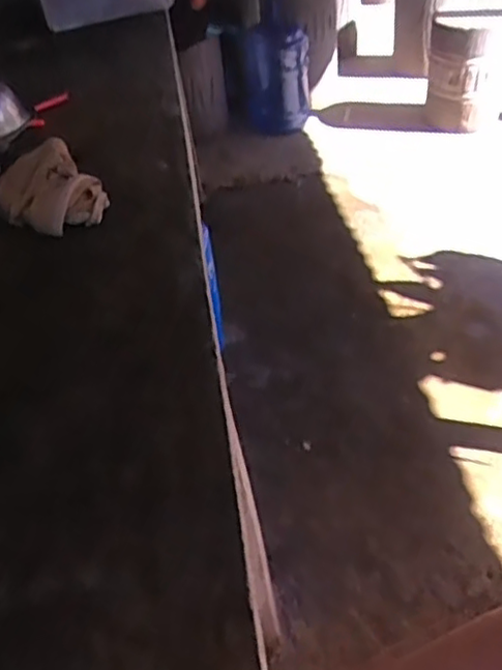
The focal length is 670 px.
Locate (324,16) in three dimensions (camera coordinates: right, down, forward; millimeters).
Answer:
(292, -1265, 2687)

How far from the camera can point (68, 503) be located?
27.88 inches

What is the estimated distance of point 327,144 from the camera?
260.6 cm

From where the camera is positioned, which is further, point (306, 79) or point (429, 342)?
point (306, 79)

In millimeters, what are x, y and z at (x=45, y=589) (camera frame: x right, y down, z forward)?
(-198, 245, 645)

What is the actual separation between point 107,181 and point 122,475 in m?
0.610

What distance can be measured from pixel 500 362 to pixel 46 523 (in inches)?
55.07

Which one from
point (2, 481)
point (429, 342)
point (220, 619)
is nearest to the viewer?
point (220, 619)

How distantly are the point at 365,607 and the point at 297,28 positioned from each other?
209.2 cm

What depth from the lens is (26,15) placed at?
182.9 cm

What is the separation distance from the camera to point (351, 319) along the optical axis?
195.8cm

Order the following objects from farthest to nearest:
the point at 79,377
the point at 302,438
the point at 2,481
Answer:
the point at 302,438, the point at 79,377, the point at 2,481

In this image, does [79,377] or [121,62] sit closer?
[79,377]

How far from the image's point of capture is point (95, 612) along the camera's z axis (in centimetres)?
62.4

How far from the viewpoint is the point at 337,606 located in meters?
1.356

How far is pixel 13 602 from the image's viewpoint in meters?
0.640

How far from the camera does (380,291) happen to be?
2037mm

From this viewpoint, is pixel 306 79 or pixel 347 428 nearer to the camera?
pixel 347 428

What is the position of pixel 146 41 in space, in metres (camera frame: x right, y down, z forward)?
(-0.221, -0.619, 1.434)

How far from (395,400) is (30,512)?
1207 millimetres

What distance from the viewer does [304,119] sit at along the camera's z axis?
9.101 ft

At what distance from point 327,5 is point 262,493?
2.022 m

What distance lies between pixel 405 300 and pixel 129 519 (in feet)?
4.753
